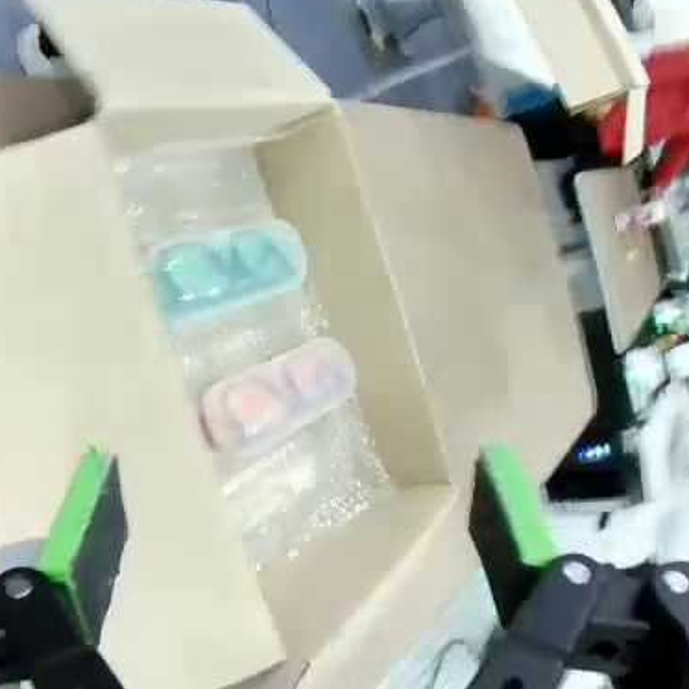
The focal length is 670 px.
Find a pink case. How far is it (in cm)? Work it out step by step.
Position in the image: (253, 409)
Edge pixels: (262, 362), (293, 431)
Size in pixels = √((293 − 262)² + (431 − 362)²) = 76 px
True size ≈ 6.6 cm
Depth = focal length × true size / size in pixels = 670 × 6.6 / 76 = 58.2 cm
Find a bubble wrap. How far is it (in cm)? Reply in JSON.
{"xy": [311, 483], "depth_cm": 56.5}
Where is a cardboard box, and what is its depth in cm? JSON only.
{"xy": [39, 359], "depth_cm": 33.3}
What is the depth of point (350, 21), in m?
2.662
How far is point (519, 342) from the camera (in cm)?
98.0
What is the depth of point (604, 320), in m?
2.308
